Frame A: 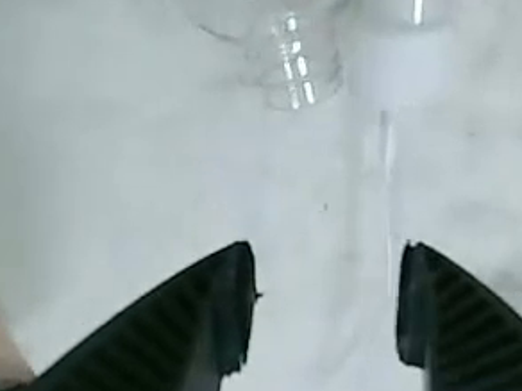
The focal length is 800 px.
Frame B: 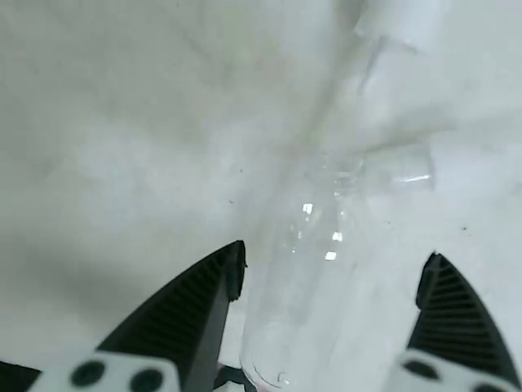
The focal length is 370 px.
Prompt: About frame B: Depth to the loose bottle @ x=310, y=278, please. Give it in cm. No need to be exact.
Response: 18 centimeters

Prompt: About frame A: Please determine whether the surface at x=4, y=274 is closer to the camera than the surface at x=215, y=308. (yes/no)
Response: no

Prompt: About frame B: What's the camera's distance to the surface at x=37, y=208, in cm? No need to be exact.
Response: 17 centimeters

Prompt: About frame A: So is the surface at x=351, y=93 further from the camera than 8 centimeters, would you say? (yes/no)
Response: yes

